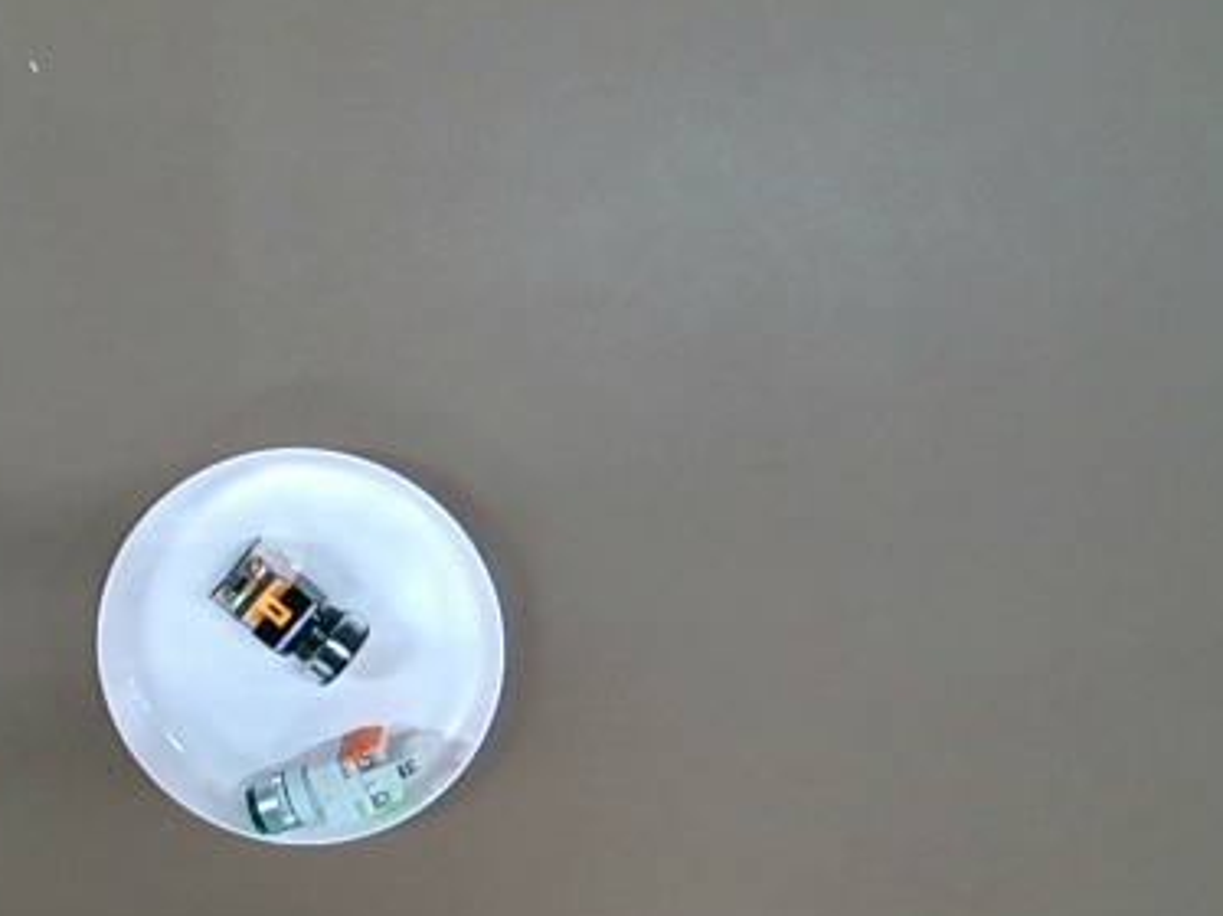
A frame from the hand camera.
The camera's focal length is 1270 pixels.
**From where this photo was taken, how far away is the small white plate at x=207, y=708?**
58.7 cm

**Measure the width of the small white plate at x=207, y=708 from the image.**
18.2 cm

